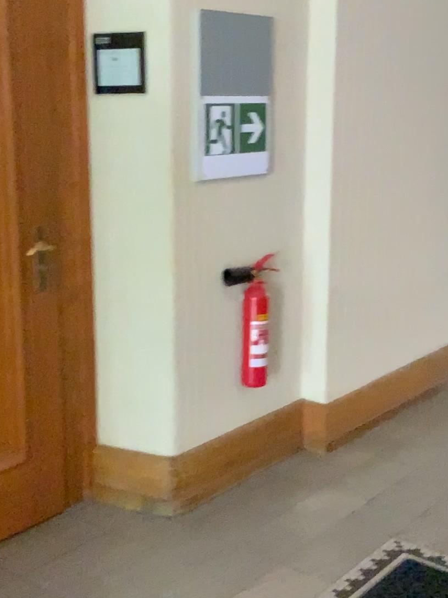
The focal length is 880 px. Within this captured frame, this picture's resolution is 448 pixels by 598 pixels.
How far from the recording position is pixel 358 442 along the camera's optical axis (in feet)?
13.1

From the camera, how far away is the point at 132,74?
2975 mm

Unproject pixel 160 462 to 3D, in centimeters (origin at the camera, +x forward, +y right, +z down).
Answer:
(328, -23, 60)

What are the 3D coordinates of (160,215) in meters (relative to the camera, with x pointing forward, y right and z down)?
(3.09, -0.22, -0.30)

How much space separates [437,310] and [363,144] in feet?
4.16

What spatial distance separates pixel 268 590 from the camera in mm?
2788

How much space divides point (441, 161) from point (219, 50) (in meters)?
1.80

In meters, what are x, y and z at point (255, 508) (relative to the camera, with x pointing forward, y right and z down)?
(3.35, 0.12, 0.78)

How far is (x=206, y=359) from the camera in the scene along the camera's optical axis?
133 inches

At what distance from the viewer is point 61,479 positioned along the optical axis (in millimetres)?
3359

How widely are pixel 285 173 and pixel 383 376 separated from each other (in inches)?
50.9

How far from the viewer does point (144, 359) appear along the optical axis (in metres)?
3.21

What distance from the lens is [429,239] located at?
4.59 meters

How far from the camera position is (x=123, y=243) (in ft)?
10.3

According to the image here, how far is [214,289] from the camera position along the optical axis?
3371 millimetres
